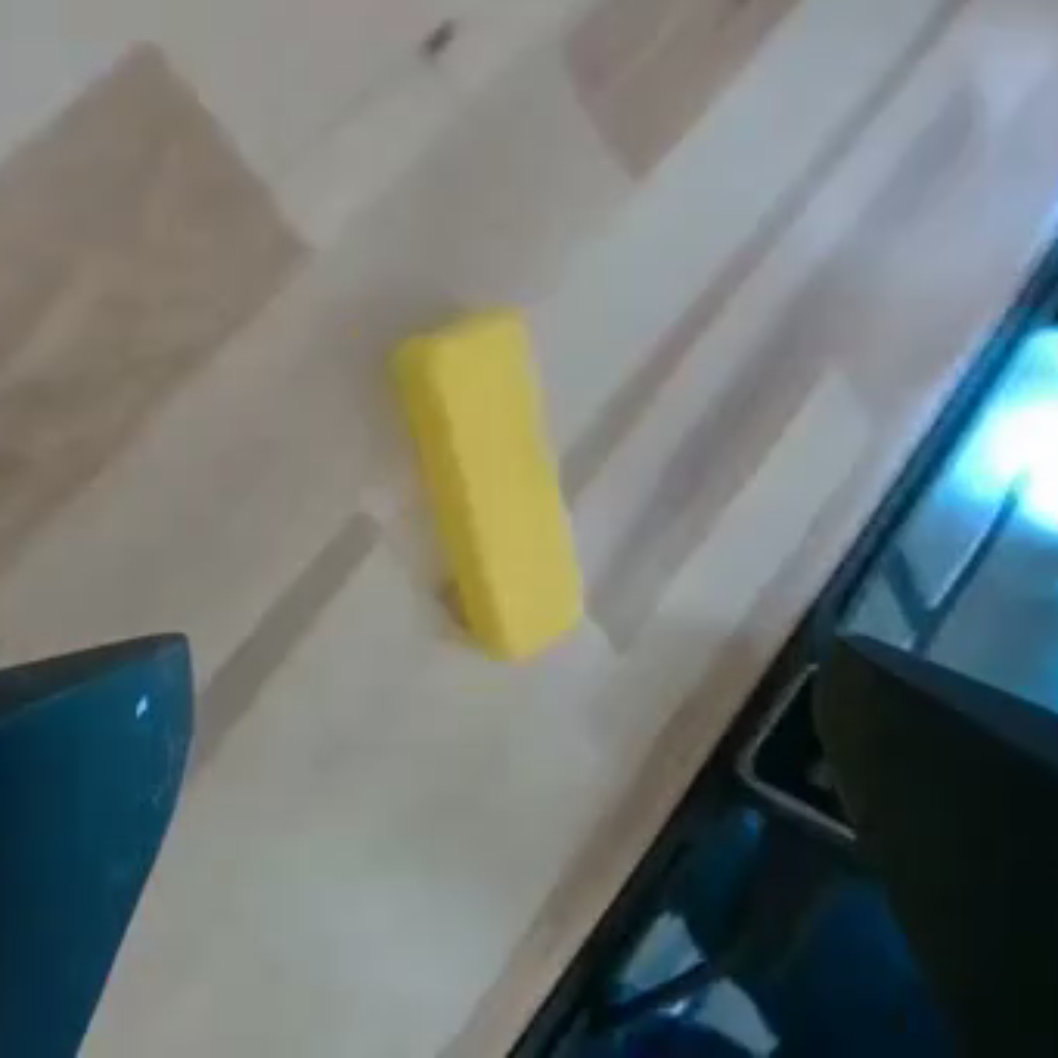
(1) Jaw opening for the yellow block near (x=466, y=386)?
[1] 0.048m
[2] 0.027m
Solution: 2
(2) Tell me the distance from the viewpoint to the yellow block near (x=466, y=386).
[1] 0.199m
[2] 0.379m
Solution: 1
